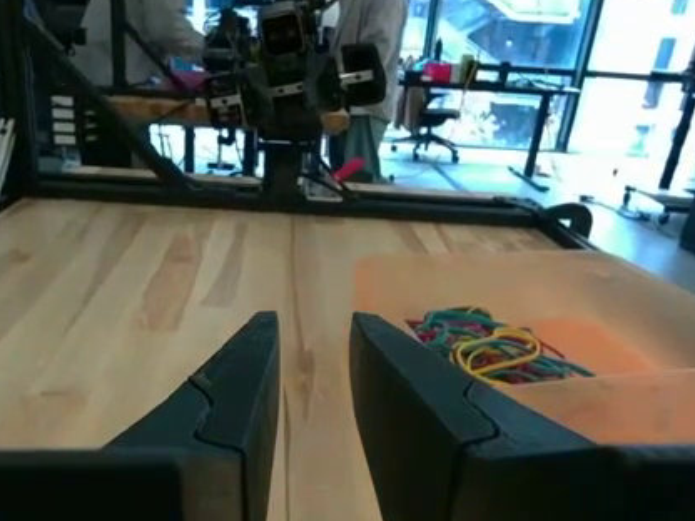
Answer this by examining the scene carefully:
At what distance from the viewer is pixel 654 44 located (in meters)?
4.405

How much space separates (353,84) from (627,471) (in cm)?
55.6

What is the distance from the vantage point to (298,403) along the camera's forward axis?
14.80 inches

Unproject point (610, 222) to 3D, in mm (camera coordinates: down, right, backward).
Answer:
(-244, 1670, -3739)

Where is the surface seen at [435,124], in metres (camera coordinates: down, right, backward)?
(-1.017, 0.639, -4.167)

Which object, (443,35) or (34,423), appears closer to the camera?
(34,423)

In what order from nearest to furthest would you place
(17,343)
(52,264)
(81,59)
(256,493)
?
(256,493) → (17,343) → (52,264) → (81,59)

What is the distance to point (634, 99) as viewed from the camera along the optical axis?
447.4 cm

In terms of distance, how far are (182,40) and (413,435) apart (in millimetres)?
1788

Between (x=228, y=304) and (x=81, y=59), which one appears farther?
(x=81, y=59)

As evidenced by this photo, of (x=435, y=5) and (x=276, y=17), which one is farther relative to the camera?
(x=435, y=5)

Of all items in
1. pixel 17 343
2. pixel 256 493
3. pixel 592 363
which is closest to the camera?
pixel 256 493

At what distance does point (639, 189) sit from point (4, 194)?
154.80 inches

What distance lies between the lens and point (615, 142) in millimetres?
4577

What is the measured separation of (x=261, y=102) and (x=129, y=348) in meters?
0.290

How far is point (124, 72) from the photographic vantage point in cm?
163.3

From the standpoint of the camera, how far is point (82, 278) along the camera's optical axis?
50.0 centimetres

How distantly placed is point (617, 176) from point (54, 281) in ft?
14.502

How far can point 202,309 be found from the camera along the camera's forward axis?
476 millimetres

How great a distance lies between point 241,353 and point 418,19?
15.159ft

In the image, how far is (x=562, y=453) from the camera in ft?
0.163

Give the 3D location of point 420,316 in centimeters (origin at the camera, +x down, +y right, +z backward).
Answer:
(4.8, 6.1, -48.7)

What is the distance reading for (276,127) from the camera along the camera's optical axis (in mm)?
565
